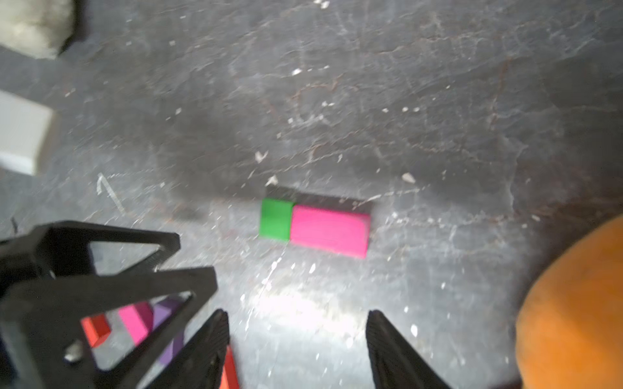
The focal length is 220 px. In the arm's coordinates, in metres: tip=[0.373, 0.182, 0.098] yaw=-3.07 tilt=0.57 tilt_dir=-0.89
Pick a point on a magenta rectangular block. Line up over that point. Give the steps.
Magenta rectangular block: at (336, 231)
Going straight down, the gripper lands at: (341, 261)
Gap right in the image ≈ -0.001 m
Gap up in the image ≈ 0.025 m
Image right, in the arm's axes = (cos(yaw), sin(yaw)) = (cos(-3.07), sin(-3.07)) = (-0.997, -0.072)
Image up, in the arm's axes = (-sin(yaw), cos(yaw)) = (0.072, -0.997)
Move = gap right × image right + gap up × image up = -0.001 × (-0.997, -0.072) + 0.025 × (0.072, -0.997) = (0.003, -0.025) m
Goal = tip + move = (0.373, 0.182) + (0.003, -0.025) = (0.376, 0.157) m
Distance to move = √(0.003² + (-0.025)²) = 0.025 m
Lined up before moving (within 0.02 m)? 0.025 ≥ 0.02, so no
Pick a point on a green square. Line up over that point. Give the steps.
Green square: at (275, 222)
Going straight down, the gripper lands at: (341, 261)
Gap right in the image ≈ -0.051 m
Gap up in the image ≈ 0.029 m
Image right, in the arm's axes = (cos(yaw), sin(yaw)) = (cos(-3.07), sin(-3.07)) = (-0.997, -0.072)
Image up, in the arm's axes = (-sin(yaw), cos(yaw)) = (0.072, -0.997)
Move = gap right × image right + gap up × image up = -0.051 × (-0.997, -0.072) + 0.029 × (0.072, -0.997) = (0.053, -0.025) m
Goal = tip + move = (0.373, 0.182) + (0.053, -0.025) = (0.426, 0.157) m
Distance to move = √(0.053² + (-0.025)²) = 0.059 m
Lined up before moving (within 0.02 m)? 0.059 ≥ 0.02, so no
